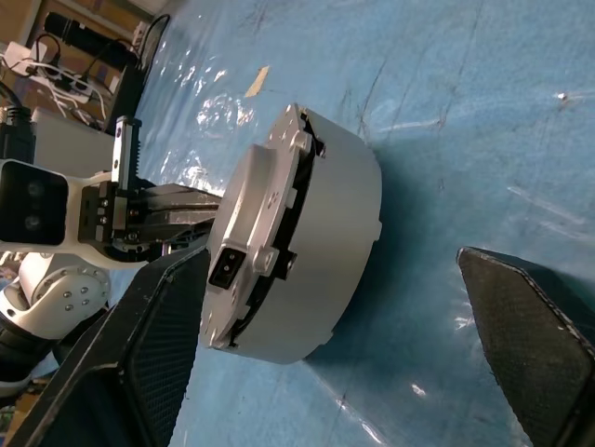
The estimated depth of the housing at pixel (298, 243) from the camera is 10.2 cm.
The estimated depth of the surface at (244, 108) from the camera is 29.2 cm.
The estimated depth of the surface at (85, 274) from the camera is 29.4 cm.
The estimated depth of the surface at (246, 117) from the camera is 28.2 cm.
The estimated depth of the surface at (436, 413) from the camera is 10.5 cm.
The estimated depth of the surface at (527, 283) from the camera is 7.1 cm.
